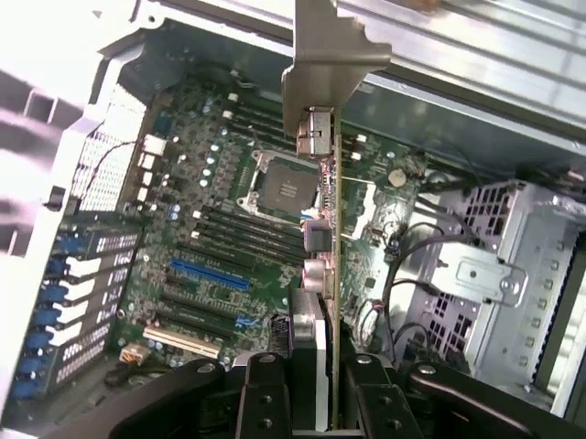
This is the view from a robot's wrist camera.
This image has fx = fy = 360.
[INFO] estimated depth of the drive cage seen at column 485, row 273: 33 centimetres
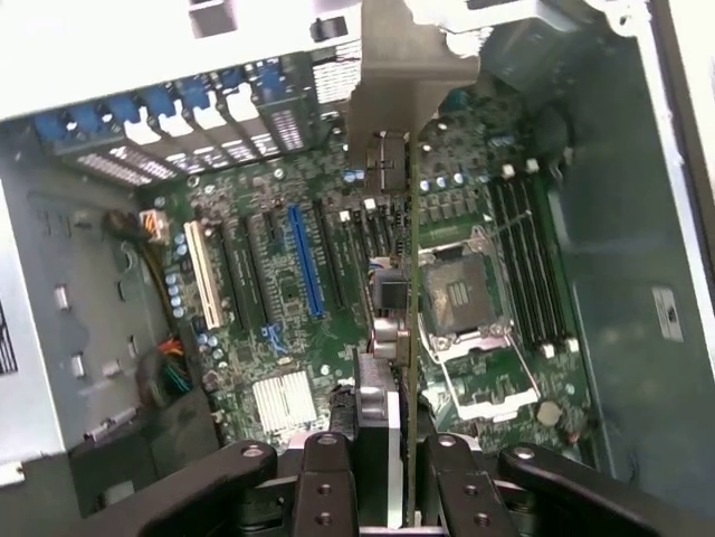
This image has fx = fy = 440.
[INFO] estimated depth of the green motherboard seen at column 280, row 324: 36 centimetres
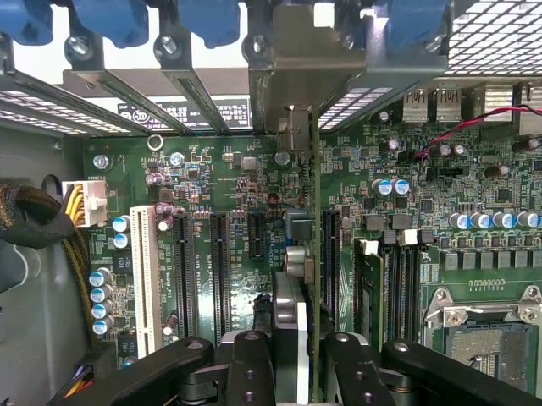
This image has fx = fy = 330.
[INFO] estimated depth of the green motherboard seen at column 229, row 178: 19 centimetres
